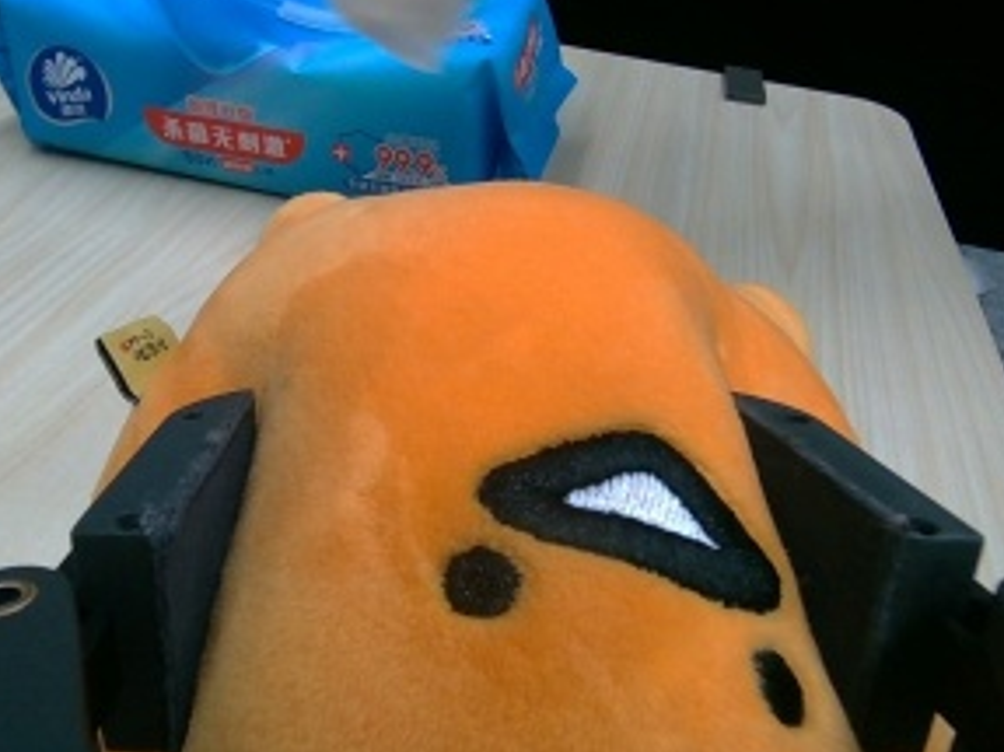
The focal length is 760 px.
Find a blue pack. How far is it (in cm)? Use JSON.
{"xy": [197, 75], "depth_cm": 25.8}
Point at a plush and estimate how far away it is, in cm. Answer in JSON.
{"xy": [512, 641], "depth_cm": 6.7}
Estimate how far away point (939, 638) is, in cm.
7.0
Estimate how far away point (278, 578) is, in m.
0.075
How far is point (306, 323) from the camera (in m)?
0.093
